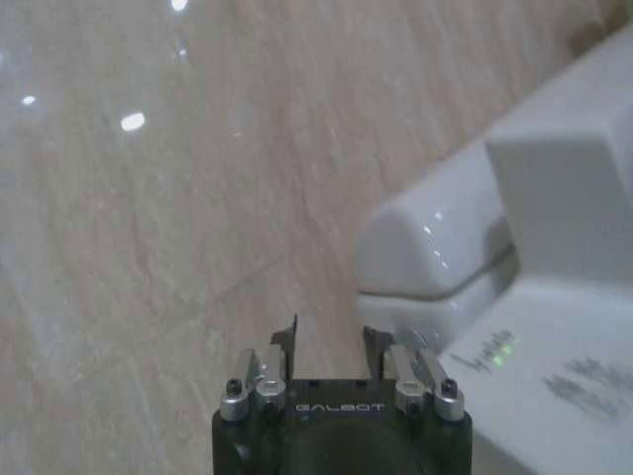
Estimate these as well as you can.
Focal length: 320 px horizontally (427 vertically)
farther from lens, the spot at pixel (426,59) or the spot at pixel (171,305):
the spot at pixel (426,59)
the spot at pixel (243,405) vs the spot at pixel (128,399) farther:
the spot at pixel (128,399)
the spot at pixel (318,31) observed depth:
45.7 cm
